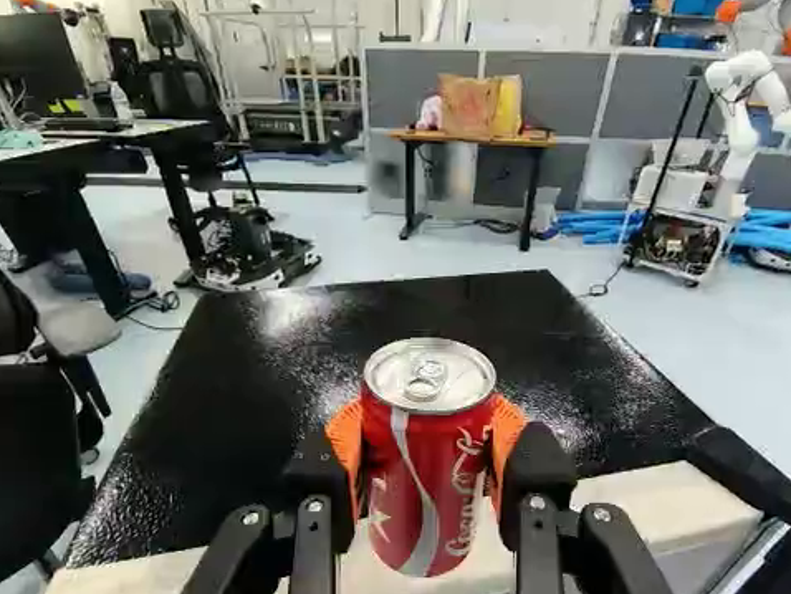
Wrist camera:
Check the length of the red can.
11.2 centimeters

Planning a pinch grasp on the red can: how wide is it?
4.7 centimeters

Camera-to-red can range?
15.4 centimeters

